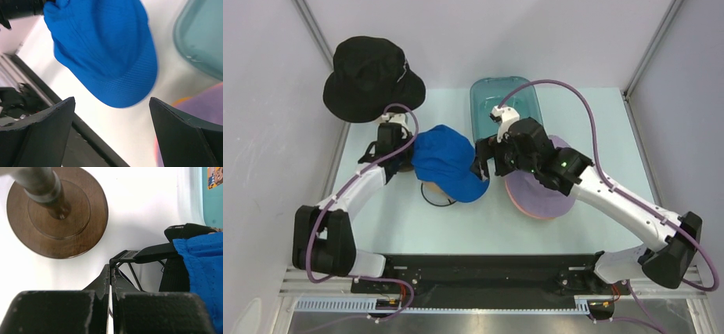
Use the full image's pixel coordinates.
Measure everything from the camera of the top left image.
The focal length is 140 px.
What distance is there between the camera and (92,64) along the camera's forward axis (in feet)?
0.731

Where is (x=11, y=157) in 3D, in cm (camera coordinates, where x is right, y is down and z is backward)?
(-4.6, 3.5, -6.2)

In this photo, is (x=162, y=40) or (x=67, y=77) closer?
(x=162, y=40)

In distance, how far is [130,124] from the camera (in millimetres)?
391

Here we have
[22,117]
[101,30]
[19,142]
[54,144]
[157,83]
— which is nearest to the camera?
[19,142]

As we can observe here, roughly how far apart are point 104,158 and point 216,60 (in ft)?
1.343

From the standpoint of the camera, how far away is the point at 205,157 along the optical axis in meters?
0.063

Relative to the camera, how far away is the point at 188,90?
1.166ft

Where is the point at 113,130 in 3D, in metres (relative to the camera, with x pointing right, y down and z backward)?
(0.004, 0.144, -0.405)

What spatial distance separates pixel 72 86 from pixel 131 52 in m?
0.306

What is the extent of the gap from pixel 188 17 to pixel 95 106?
0.348 m

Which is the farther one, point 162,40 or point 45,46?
point 45,46

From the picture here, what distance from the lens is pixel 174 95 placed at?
1.197ft

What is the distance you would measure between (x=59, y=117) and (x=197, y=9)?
1.360 ft

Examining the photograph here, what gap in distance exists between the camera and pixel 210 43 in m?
0.351

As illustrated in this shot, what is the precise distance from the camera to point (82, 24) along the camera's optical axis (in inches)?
7.57

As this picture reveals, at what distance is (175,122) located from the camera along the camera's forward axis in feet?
0.292
